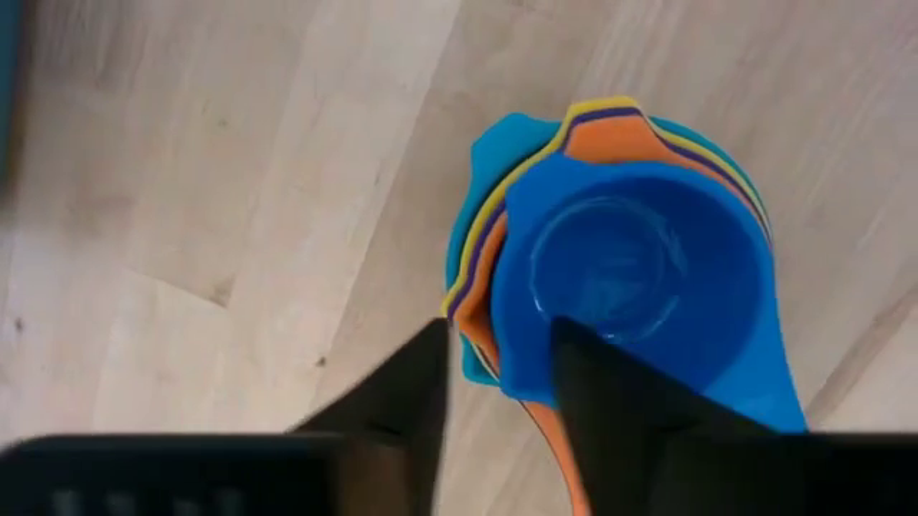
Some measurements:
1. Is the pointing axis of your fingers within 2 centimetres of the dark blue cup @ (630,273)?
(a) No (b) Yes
a
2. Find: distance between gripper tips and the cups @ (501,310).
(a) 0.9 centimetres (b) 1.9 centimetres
a
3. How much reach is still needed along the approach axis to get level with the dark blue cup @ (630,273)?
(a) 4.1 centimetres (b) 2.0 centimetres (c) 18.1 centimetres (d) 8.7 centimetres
b
